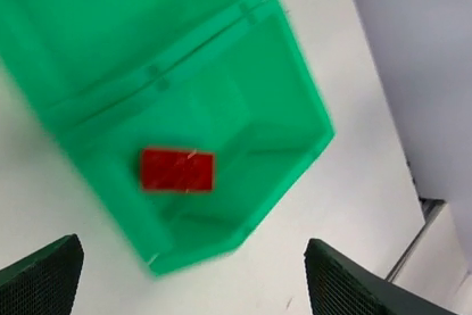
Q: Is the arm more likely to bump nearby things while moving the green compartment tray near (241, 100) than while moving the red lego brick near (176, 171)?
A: yes
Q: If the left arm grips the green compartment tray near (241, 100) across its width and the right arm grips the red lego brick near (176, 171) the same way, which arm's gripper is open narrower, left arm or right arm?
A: right arm
